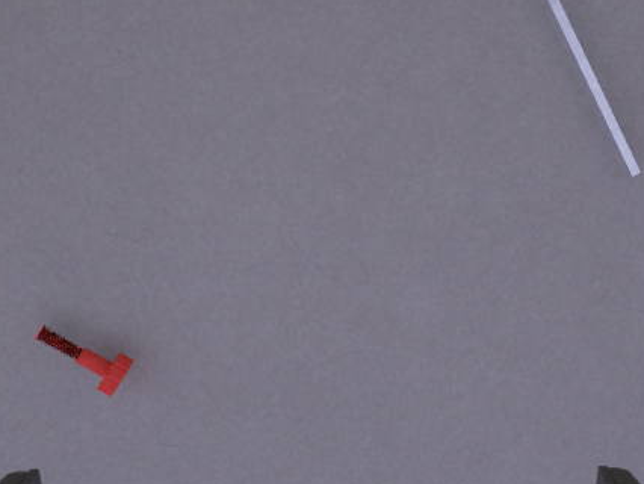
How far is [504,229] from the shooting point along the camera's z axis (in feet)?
0.880

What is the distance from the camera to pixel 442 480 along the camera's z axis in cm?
30.3

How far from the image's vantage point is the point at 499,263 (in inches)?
10.73

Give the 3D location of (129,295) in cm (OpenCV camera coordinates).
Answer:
(-6.6, 1.9, 28.0)

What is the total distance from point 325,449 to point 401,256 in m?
0.082

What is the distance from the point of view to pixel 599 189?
26.3 centimetres

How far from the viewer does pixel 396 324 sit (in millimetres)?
281

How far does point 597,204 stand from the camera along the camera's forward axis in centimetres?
26.4

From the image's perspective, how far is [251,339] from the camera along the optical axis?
11.22 inches

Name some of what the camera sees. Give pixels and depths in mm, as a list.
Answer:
- bolt (89, 360): 278 mm

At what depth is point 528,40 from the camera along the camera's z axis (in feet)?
0.810

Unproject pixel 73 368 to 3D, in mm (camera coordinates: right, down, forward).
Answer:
(-88, 45, 290)
